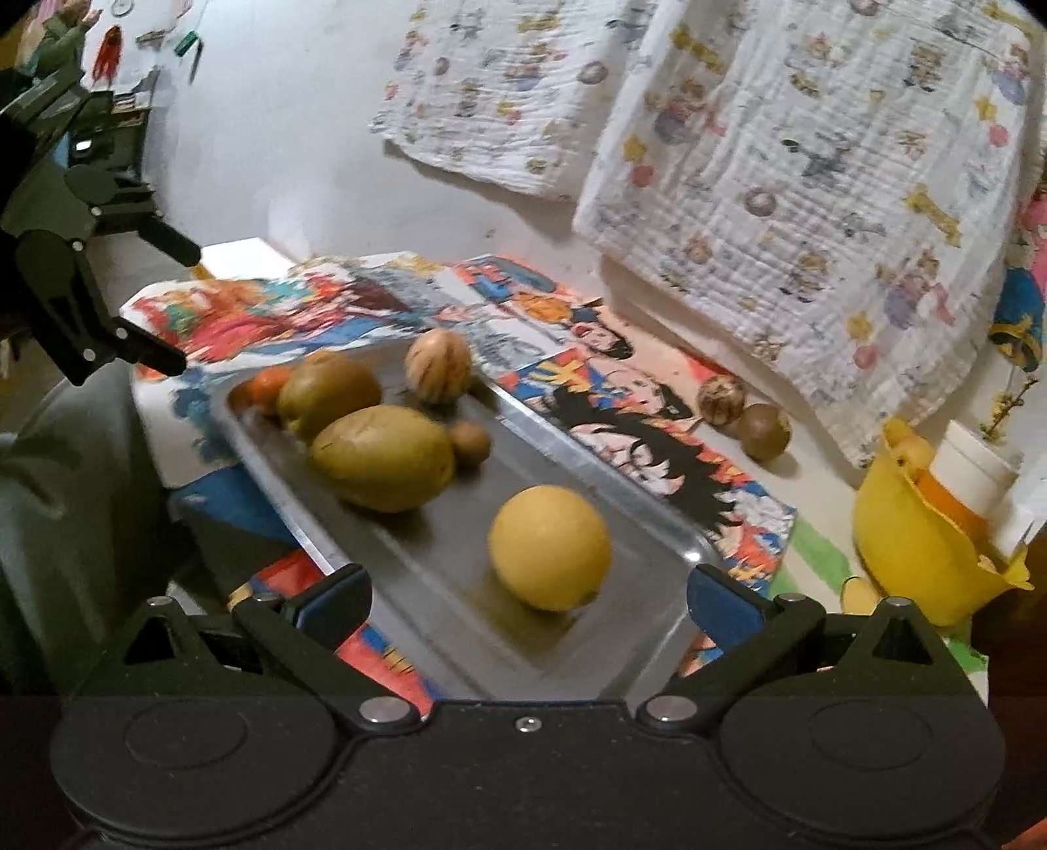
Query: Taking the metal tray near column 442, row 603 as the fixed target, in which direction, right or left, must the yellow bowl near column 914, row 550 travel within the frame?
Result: Left.
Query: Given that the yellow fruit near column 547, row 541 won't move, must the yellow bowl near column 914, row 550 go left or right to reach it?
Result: Left.
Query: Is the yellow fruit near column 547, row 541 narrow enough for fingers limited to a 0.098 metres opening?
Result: Yes.
